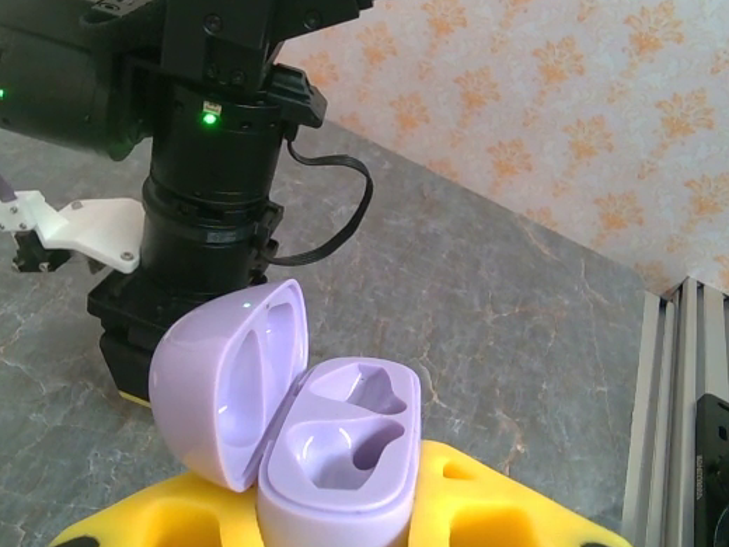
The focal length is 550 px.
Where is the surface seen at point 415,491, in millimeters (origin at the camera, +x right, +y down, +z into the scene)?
(7, 28, 72)

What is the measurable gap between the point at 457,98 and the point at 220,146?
0.527 metres

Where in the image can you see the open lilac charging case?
[337, 498]

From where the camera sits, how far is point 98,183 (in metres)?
0.479

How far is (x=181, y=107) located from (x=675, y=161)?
1.896 feet

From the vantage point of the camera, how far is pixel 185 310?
0.857 feet

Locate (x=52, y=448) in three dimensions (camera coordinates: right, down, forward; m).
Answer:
(-0.171, 0.096, 0.289)

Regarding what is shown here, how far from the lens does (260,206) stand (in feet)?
0.843

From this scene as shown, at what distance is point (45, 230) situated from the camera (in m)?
0.268

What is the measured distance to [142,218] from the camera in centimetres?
29.2

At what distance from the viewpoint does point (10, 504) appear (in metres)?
0.262

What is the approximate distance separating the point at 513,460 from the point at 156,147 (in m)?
0.303

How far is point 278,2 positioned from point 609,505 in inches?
14.46

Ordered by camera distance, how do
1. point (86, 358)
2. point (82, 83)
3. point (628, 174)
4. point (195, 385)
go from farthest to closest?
1. point (628, 174)
2. point (86, 358)
3. point (82, 83)
4. point (195, 385)

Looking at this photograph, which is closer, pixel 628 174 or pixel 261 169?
pixel 261 169

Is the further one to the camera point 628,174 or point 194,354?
point 628,174

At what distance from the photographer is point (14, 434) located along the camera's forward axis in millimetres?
289

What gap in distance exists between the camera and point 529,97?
655 millimetres
